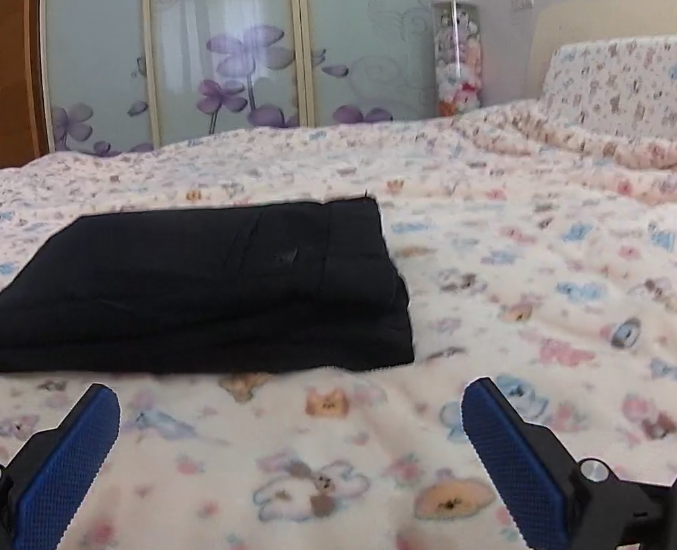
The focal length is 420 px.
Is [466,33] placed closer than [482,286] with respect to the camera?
No

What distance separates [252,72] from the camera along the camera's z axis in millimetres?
2025

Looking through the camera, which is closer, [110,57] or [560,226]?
[560,226]

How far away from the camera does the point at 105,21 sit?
1751 mm

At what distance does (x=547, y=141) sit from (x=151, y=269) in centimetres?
96.2

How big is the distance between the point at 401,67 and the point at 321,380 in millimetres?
2280

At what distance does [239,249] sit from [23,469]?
0.26 meters

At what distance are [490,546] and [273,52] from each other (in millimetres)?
2314

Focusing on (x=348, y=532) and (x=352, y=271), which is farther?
(x=352, y=271)

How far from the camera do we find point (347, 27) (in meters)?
1.99

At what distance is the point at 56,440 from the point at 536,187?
2.084ft

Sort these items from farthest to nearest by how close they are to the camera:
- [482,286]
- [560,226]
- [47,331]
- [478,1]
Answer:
1. [478,1]
2. [560,226]
3. [482,286]
4. [47,331]

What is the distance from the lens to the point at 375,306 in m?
0.24

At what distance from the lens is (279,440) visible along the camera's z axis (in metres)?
0.18

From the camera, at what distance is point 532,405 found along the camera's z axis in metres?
0.18

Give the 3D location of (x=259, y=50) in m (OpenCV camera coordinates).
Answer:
(-0.400, -1.209, 1.984)

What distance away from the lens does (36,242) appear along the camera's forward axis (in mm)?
463

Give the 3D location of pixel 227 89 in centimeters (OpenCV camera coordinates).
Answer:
(-58.5, -101.0, 204.0)

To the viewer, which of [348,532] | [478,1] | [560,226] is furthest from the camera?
[478,1]

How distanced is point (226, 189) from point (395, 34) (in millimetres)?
1944

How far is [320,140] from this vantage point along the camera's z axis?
1137 mm

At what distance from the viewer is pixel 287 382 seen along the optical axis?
0.23 meters

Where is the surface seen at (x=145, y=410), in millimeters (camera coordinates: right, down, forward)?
(-97, 70, 187)
